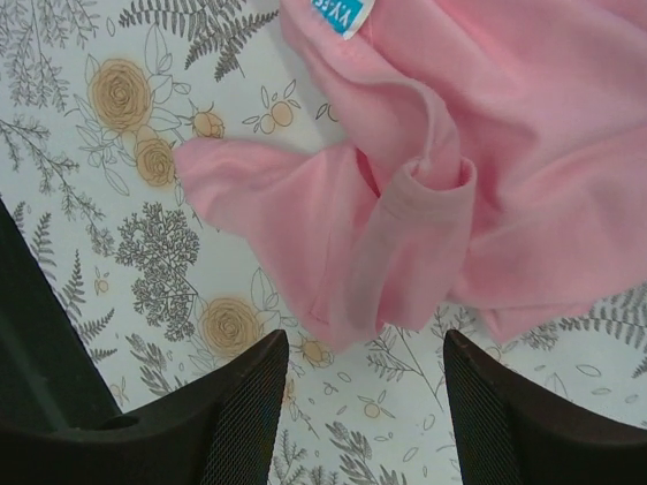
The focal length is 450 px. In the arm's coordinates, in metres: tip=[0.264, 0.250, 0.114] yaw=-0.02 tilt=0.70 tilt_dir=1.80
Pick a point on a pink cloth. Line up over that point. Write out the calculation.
Pink cloth: at (538, 156)
Going straight down, the gripper lands at: (385, 309)
Gap right in the image ≈ 0.058 m
Gap up in the image ≈ 0.062 m
Image right, in the arm's axes = (cos(yaw), sin(yaw)) = (cos(-0.02), sin(-0.02)) = (1.000, -0.020)
Image up, in the arm's axes = (-sin(yaw), cos(yaw)) = (0.020, 1.000)
Move = gap right * image right + gap up * image up = 0.058 * (1.000, -0.020) + 0.062 * (0.020, 1.000) = (0.059, 0.061) m
New position = tip + move = (0.264, 0.250) + (0.059, 0.061) = (0.323, 0.311) m
Length of the move = sqrt(0.059^2 + 0.061^2) = 0.085 m
Already lined up (within 0.02 m)? 0.085 >= 0.02, so no
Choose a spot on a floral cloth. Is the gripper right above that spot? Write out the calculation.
Floral cloth: at (108, 83)
Going straight down, the gripper lands at: (385, 309)
Gap right in the image ≈ -0.170 m
Gap up in the image ≈ 0.110 m
Image right, in the arm's axes = (cos(yaw), sin(yaw)) = (cos(-0.02), sin(-0.02)) = (1.000, -0.020)
Image up, in the arm's axes = (-sin(yaw), cos(yaw)) = (0.020, 1.000)
Move = gap right * image right + gap up * image up = -0.170 * (1.000, -0.020) + 0.110 * (0.020, 1.000) = (-0.168, 0.113) m
New position = tip + move = (0.264, 0.250) + (-0.168, 0.113) = (0.096, 0.363) m
Length of the move = sqrt((-0.168)^2 + 0.113^2) = 0.202 m
Lined up (within 0.02 m)? 0.202 >= 0.02, so no
